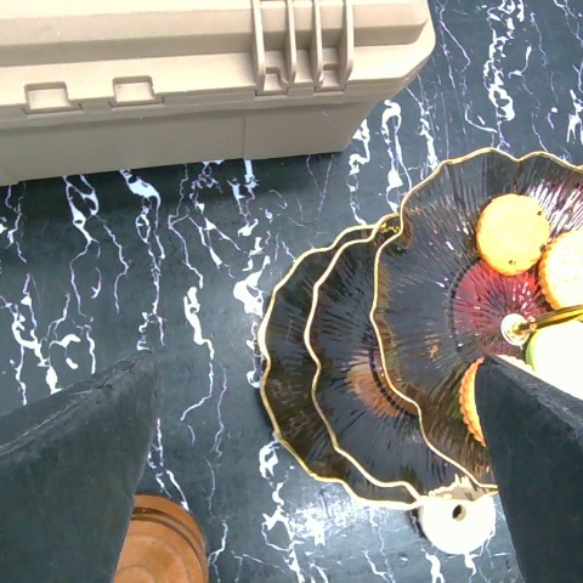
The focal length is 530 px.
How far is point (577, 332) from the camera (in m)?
0.268
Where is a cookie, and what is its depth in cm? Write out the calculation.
Position in the image: (514, 230)
Opposite edges: (493, 269), (529, 197)
Size in the image = sqrt((529 - 493)**2 + (269 - 197)**2) = 80 px
Real size ~ 4.3 cm
Distance from the camera = focal length * real size / size in the image = 530 * 4.3 / 80 = 28.5 cm
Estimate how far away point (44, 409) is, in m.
0.098
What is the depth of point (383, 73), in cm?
34.1
